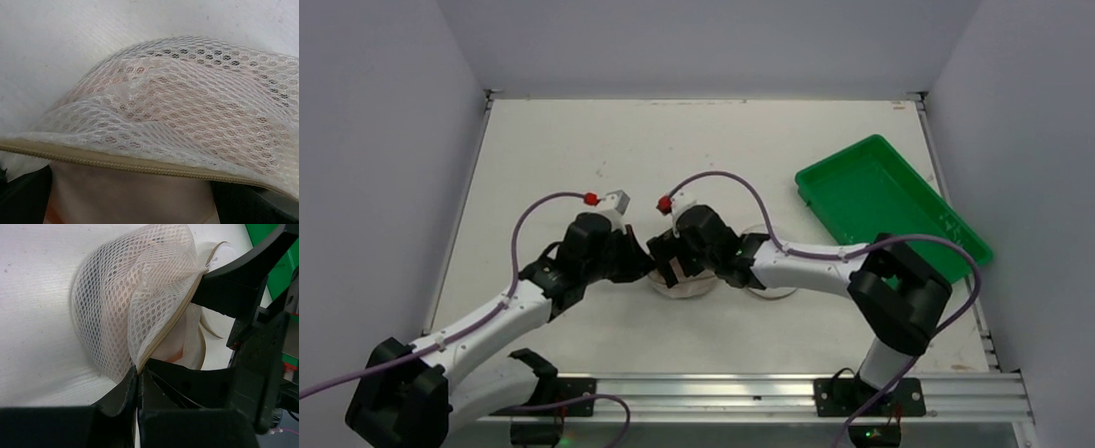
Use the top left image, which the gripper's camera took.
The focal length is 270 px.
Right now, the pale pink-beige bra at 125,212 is 2.5 cm from the gripper tips.
